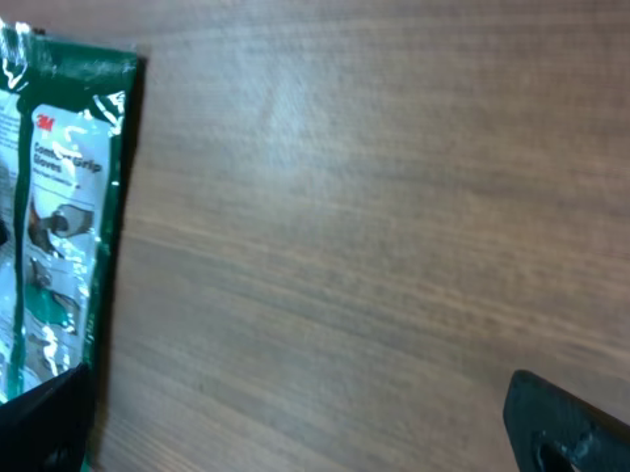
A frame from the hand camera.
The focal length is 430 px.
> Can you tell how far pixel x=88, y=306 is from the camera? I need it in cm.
26.2 centimetres
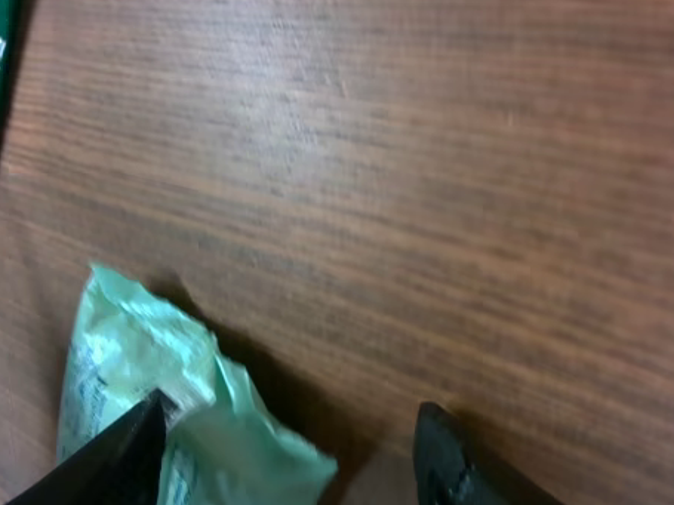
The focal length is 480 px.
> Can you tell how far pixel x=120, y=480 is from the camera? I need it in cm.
6.9 centimetres
